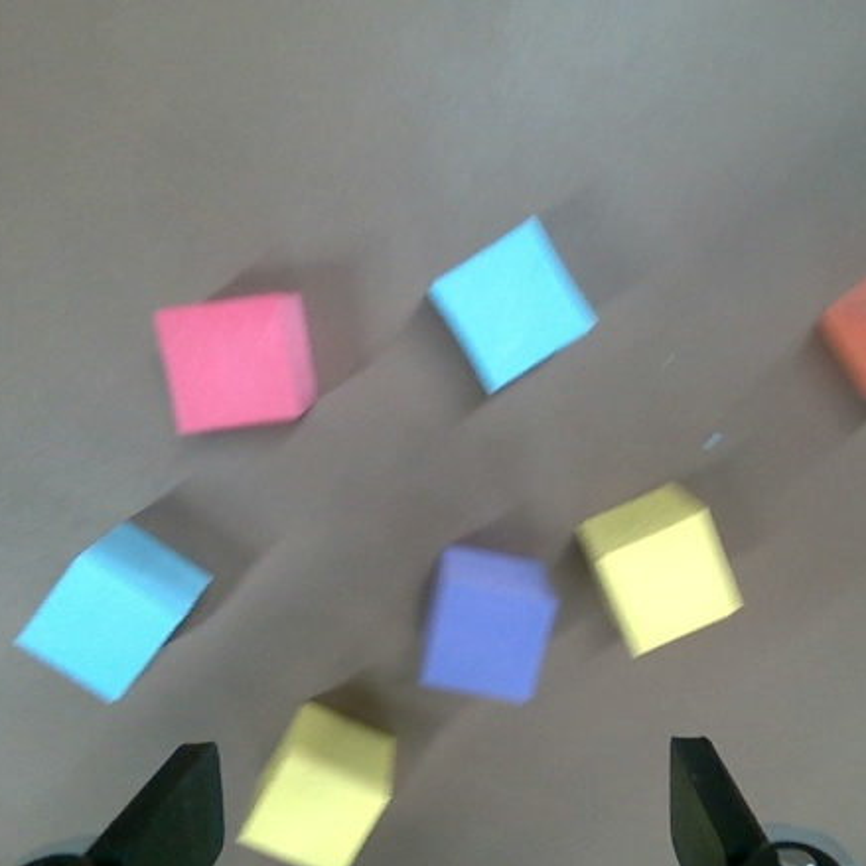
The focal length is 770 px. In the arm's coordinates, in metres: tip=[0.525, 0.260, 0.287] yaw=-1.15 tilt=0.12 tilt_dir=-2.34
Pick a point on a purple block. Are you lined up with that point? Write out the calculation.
Purple block: pixel (494, 606)
Where the gripper would land: (448, 465)
Gap right in the picture ≈ 0.022 m
Gap up in the picture ≈ -0.065 m
Picture right, in the arm's axes = (cos(yaw), sin(yaw)) = (cos(-1.15), sin(-1.15)) = (0.408, -0.913)
Picture up, in the arm's axes = (-sin(yaw), cos(yaw)) = (0.913, 0.408)
Move = gap right × picture right + gap up × picture up = 0.022 × (0.408, -0.913) + (-0.065) × (0.913, 0.408) = (-0.050, -0.047) m
Goal = tip + move = (0.525, 0.260) + (-0.050, -0.047) = (0.475, 0.213) m
Length of the move = √((-0.050)² + (-0.047)²) = 0.069 m
Lined up (within 0.02 m)? 0.069 ≥ 0.02, so no
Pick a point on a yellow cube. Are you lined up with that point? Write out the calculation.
Yellow cube: pixel (655, 551)
Where the gripper would land: (448, 465)
Gap right in the picture ≈ 0.109 m
Gap up in the picture ≈ -0.037 m
Picture right, in the arm's axes = (cos(yaw), sin(yaw)) = (cos(-1.15), sin(-1.15)) = (0.408, -0.913)
Picture up, in the arm's axes = (-sin(yaw), cos(yaw)) = (0.913, 0.408)
Move = gap right × picture right + gap up × picture up = 0.109 × (0.408, -0.913) + (-0.037) × (0.913, 0.408) = (0.011, -0.115) m
Goal = tip + move = (0.525, 0.260) + (0.011, -0.115) = (0.536, 0.145) m
Length of the move = √(0.011² + (-0.115)²) = 0.116 m
Lined up (within 0.02 m)? 0.116 ≥ 0.02, so no
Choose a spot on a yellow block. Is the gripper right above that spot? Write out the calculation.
Yellow block: pixel (326, 784)
Where the gripper would land: (448, 465)
Gap right in the picture ≈ -0.072 m
Gap up in the picture ≈ -0.164 m
Picture right, in the arm's axes = (cos(yaw), sin(yaw)) = (cos(-1.15), sin(-1.15)) = (0.408, -0.913)
Picture up, in the arm's axes = (-sin(yaw), cos(yaw)) = (0.913, 0.408)
Move = gap right × picture right + gap up × picture up = -0.072 × (0.408, -0.913) + (-0.164) × (0.913, 0.408) = (-0.179, -0.001) m
Goal = tip + move = (0.525, 0.260) + (-0.179, -0.001) = (0.346, 0.259) m
Length of the move = √((-0.179)² + (-0.001)²) = 0.179 m
Lined up (within 0.02 m)? 0.179 ≥ 0.02, so no
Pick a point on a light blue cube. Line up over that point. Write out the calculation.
Light blue cube: pixel (511, 304)
Where the gripper would land: (448, 465)
Gap right in the picture ≈ 0.033 m
Gap up in the picture ≈ 0.091 m
Picture right, in the arm's axes = (cos(yaw), sin(yaw)) = (cos(-1.15), sin(-1.15)) = (0.408, -0.913)
Picture up, in the arm's axes = (-sin(yaw), cos(yaw)) = (0.913, 0.408)
Move = gap right × picture right + gap up × picture up = 0.033 × (0.408, -0.913) + 0.091 × (0.913, 0.408) = (0.097, 0.007) m
Goal = tip + move = (0.525, 0.260) + (0.097, 0.007) = (0.622, 0.267) m
Length of the move = √(0.097² + 0.007²) = 0.097 m
Lined up already (within 0.02 m)? 0.097 ≥ 0.02, so no
